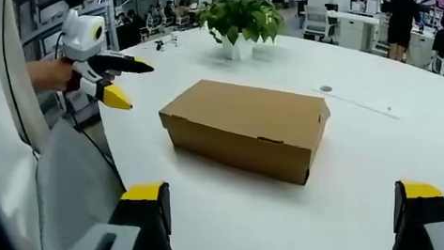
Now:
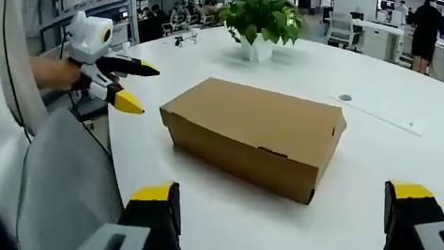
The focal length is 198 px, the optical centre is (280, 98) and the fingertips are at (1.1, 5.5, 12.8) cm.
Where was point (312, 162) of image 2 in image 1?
[306, 145]
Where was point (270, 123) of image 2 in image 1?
[264, 116]
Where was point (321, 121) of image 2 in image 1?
[307, 111]
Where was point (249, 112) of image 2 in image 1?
[243, 108]
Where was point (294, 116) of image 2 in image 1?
[283, 108]
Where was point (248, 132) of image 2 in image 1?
[245, 125]
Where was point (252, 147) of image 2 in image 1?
[252, 137]
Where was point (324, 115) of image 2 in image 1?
[309, 105]
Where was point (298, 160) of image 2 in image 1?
[293, 144]
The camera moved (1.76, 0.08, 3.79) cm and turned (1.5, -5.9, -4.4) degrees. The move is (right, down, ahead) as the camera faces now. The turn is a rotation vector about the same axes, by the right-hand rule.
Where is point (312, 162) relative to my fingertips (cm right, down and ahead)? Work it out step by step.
Same point in image 1: (306, 145)
Lens distortion: too large to triangulate
Estimated depth ≈ 22.2 cm
Right of the camera ≈ 3.8 cm
Down from the camera ≈ 7.6 cm
Offset = (right, down, depth) - fingertips = (3.8, 7.6, 22.2) - (1.1, 5.5, 12.8) = (2.7, 2.1, 9.4) cm
Between the fingers? no
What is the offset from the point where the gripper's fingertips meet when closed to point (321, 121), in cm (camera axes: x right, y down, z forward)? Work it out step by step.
Same point in image 1: (307, 111)
Lens distortion: small
With the camera's turn undone = (307, 111) rotated by (-1.5, 5.9, 4.4) degrees = (327, 119)
Parallax in x = 327 - 321 = 6 px, too small to triangulate
Estimated depth ≈ 29.8 cm
Right of the camera ≈ 6.3 cm
Down from the camera ≈ 3.6 cm
Offset = (right, down, depth) - fingertips = (6.3, 3.6, 29.8) - (1.1, 5.5, 12.8) = (5.2, -1.9, 17.0) cm
Between the fingers? no
